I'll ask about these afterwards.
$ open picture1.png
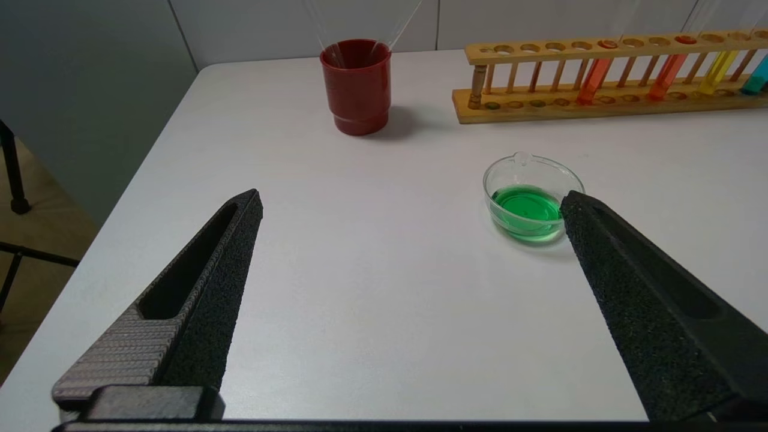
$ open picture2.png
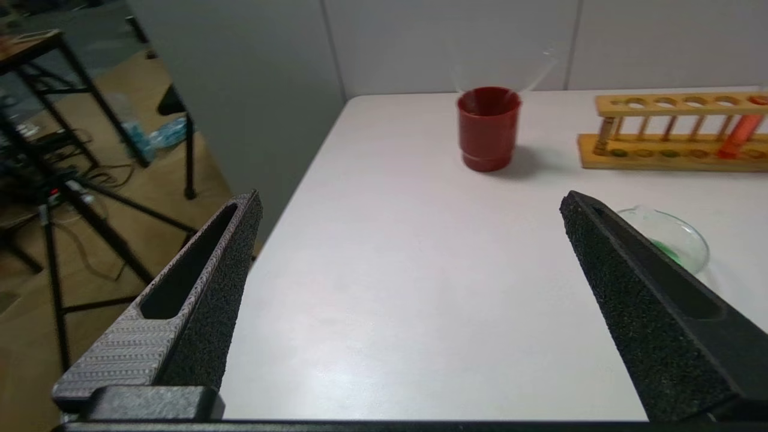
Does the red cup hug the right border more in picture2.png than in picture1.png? yes
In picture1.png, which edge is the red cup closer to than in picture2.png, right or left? left
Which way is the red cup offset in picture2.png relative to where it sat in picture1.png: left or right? right
